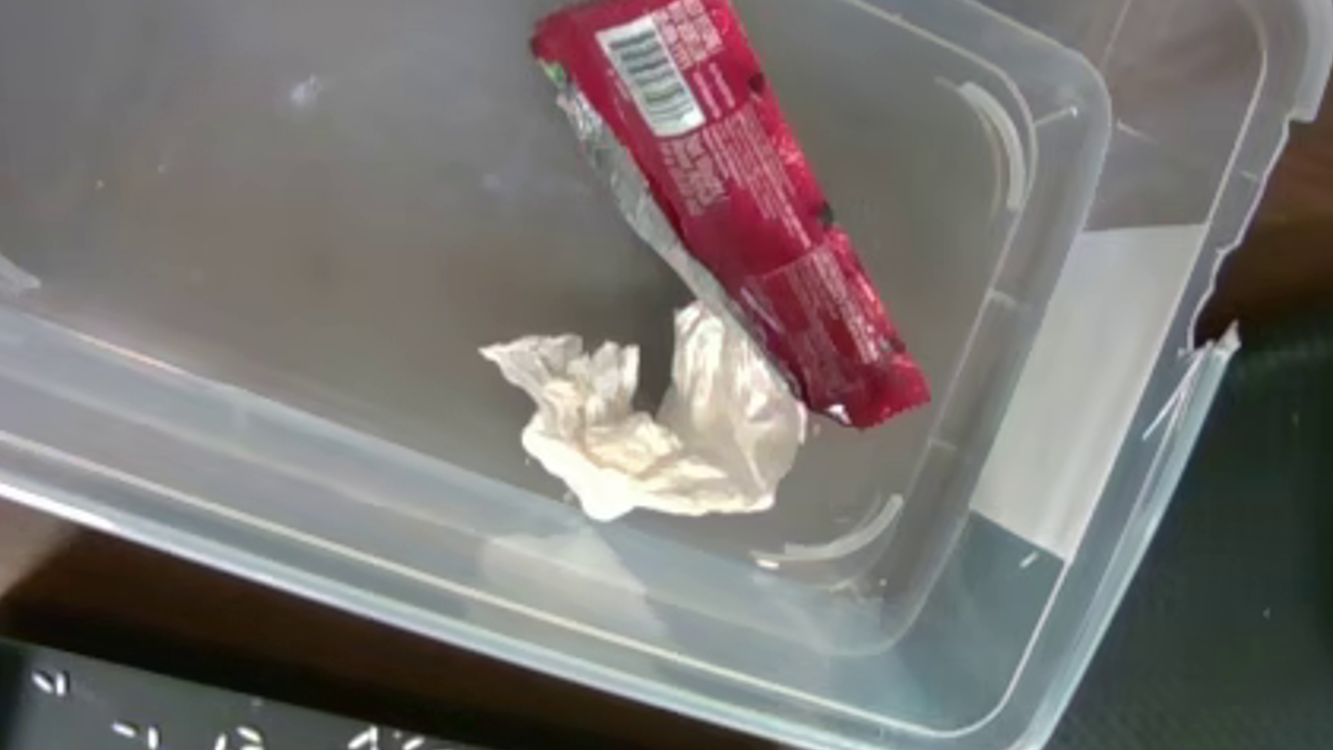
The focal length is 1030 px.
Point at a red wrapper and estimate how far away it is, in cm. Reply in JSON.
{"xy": [691, 143], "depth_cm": 26.9}
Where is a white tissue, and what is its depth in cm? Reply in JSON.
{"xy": [691, 463], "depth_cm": 27.3}
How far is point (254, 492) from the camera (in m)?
0.258
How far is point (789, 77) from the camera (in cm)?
29.3
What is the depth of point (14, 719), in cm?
29.1
